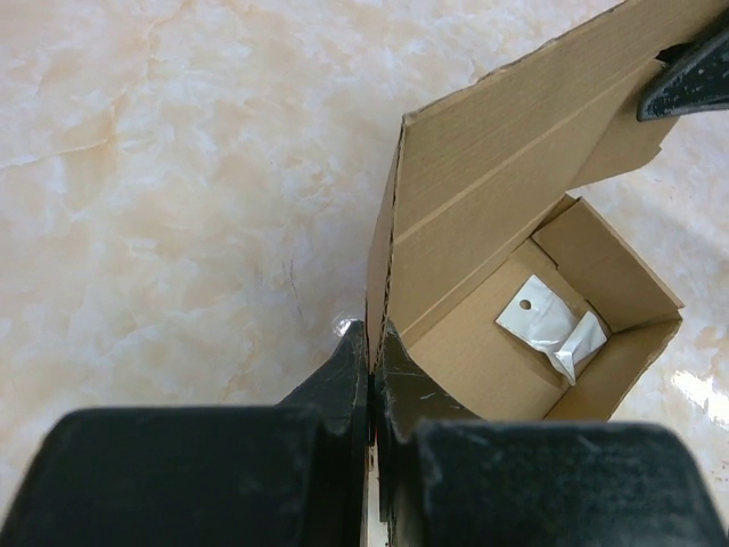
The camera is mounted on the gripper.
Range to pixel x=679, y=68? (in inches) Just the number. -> 7.6
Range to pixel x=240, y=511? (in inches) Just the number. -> 1.2
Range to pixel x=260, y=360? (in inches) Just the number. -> 9.4
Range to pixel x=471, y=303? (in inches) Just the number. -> 11.1
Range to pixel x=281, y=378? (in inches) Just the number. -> 9.4
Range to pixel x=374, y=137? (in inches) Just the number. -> 12.4
